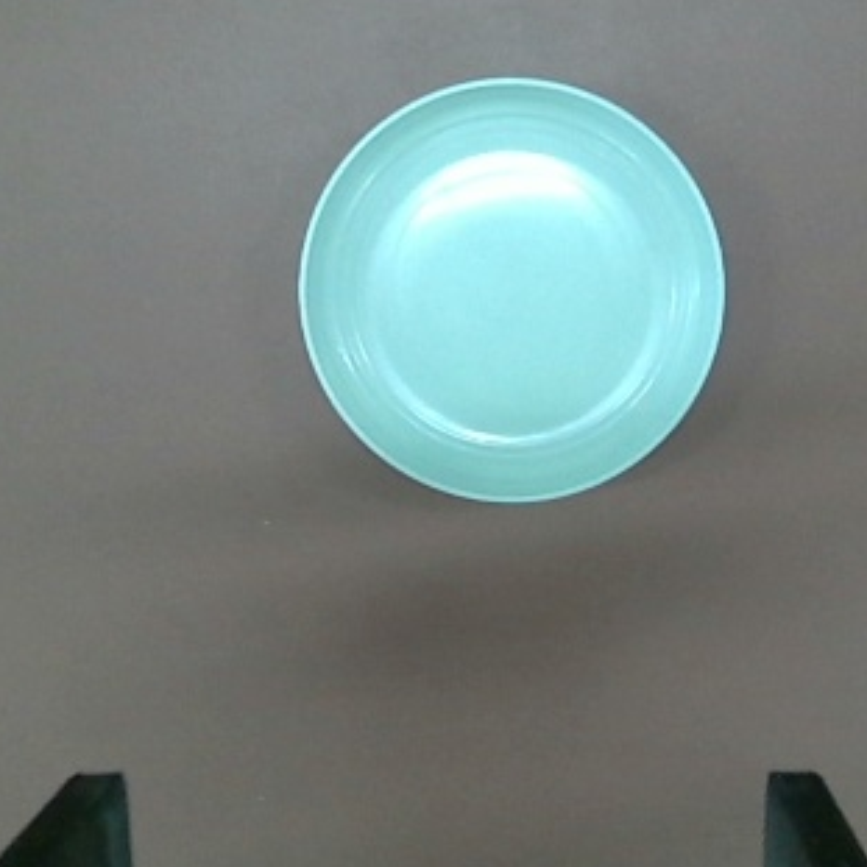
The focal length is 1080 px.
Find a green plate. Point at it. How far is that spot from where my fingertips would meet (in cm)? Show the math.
Where the fingertips would meet: pixel (451, 797), depth ≈ 16.4 cm
Green plate: pixel (514, 285), depth ≈ 51.7 cm
Forward = object depth - fingertip depth = 51.7 - 16.4 = 35.3 cm
Right of the fingertips ≈ 0.8 cm
Down from the fingertips ≈ -11.1 cm
Straight-line distance = √(forward² + right² + down²) = √(35.3² + 0.8² + (-11.1)²) = 37.0 cm
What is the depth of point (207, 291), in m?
0.522
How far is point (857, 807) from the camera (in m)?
0.567
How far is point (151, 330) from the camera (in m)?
0.524
